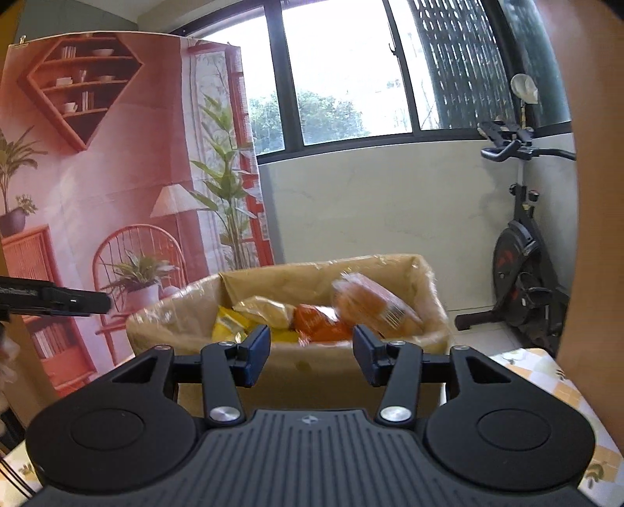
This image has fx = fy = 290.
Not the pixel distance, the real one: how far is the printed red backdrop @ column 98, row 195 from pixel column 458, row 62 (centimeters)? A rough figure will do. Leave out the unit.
205

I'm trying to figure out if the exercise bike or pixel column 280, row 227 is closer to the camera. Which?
exercise bike

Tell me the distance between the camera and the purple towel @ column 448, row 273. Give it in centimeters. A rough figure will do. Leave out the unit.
Not in the image.

